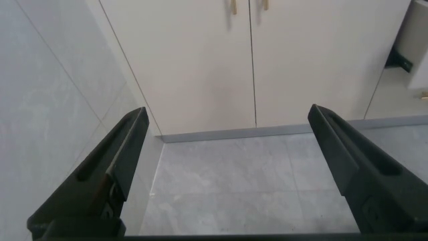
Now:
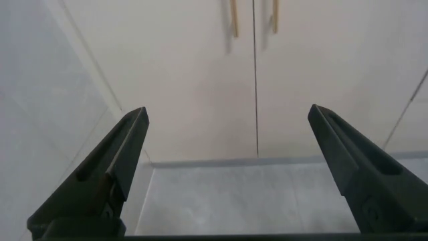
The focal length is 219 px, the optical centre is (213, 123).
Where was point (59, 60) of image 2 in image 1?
[90, 36]
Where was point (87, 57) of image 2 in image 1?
[111, 35]
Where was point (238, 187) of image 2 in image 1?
[239, 156]
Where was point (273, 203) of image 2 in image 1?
[270, 167]
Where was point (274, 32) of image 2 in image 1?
[266, 8]
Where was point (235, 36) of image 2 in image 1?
[234, 13]
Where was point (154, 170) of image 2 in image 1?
[164, 144]
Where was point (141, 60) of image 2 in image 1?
[156, 37]
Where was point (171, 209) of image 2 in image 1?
[181, 175]
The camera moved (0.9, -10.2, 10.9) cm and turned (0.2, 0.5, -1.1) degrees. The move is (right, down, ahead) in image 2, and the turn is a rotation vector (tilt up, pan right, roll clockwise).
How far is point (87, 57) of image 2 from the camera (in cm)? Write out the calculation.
In image 1: (111, 35)
Lens distortion: small
With the camera's turn undone = (111, 35) rotated by (-0.2, -0.5, 1.1) degrees = (111, 34)
Parallax in x = 111 - 87 = 24 px
Pixels from centre = 111 - 213 = -102 px
Depth = (focal length * move right - pixels from centre * move ahead) / parallax = (219 * 0.9 - (-102) * 10.9) / 24 = (197.1 - (-1111.8)) / 24 = 1308.9 / 24 = 54.5 cm
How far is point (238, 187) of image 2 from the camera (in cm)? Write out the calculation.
In image 1: (239, 156)
Lens distortion: small
With the camera's turn undone = (239, 156) rotated by (-0.2, -0.5, 1.1) degrees = (236, 157)
Parallax in y = 157 - 187 = -30 px
Pixels from centre = 157 - 123 = 34 px
Depth = (focal length * move down - pixels from centre * move ahead) / parallax = (219 * (-10.2) - 34 * 10.9) / (-30) = (-2233.8 - 370.6) / (-30) = -2604.4 / (-30) = 86.8 cm
